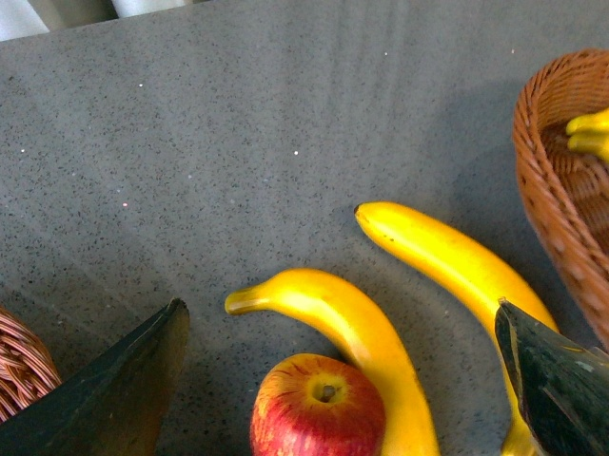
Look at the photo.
From where this photo was taken, how far away is the spot at [597, 370]?
(1) 7.1 cm (2) 16.0 cm (3) 10.7 cm (4) 23.9 cm
(1)
Can you measure the spot at [447, 26] to the spot at [477, 135]?
(1) 18.4 cm (2) 31.5 cm
(1)
Is the spot at [341, 180] at less than 20 cm from the camera?
(1) Yes (2) No
(2)
How much distance lies between the spot at [112, 337] and the spot at [349, 260], point to point?
(1) 17.5 cm (2) 9.9 cm (3) 31.0 cm (4) 55.0 cm
(1)
depth of the spot at [477, 135]
(1) 21.6 cm (2) 36.8 cm
(2)
Which object has the greater depth, the spot at [112, 337] or the spot at [349, 260]?
(1) the spot at [349, 260] (2) the spot at [112, 337]
(1)
In this picture, how far from the camera is the spot at [447, 26]?
(1) 64.7 cm (2) 32.8 cm (3) 90.9 cm (4) 46.1 cm
(4)
Work out how far the spot at [446, 170] is from the camera's viewpoint.
(1) 34.3 cm (2) 125.6 cm (3) 17.9 cm (4) 65.6 cm
(1)
